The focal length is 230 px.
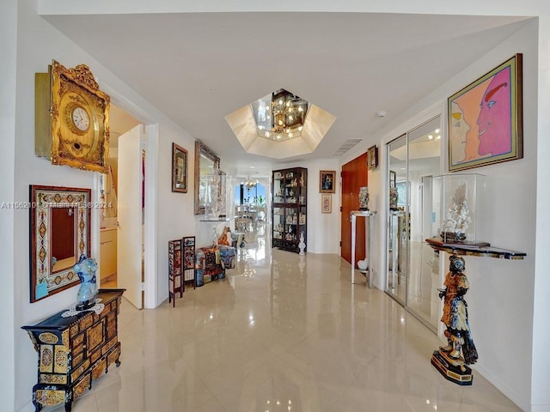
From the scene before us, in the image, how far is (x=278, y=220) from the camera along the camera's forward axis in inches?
285

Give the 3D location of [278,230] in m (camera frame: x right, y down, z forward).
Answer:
(0.09, 0.76, 7.21)

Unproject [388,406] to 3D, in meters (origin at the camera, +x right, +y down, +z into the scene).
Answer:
(0.77, 1.36, 1.58)

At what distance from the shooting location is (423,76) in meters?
2.20

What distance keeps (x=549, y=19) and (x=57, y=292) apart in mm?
3822

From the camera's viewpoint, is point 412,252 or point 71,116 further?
point 412,252

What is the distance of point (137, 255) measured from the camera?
3.02m

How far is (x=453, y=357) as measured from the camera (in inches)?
73.0

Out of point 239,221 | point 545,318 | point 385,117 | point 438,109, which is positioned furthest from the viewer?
point 239,221

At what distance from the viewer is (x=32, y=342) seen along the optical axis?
4.86ft

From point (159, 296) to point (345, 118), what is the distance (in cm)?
360

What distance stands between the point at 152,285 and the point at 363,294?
3.04 meters

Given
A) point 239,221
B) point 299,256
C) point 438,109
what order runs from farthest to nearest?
point 239,221 → point 299,256 → point 438,109

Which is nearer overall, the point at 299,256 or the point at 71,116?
the point at 71,116

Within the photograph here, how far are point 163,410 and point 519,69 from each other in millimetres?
3342

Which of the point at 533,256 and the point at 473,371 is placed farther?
the point at 473,371

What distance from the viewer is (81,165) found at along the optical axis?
1.75m

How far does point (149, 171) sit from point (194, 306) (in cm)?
189

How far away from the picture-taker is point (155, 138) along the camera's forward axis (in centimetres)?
306

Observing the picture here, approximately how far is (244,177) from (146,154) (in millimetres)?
8655

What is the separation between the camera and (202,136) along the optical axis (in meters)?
4.31

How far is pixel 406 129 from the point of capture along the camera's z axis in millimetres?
3068

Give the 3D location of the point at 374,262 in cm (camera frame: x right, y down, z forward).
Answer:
(172, 98, 404)
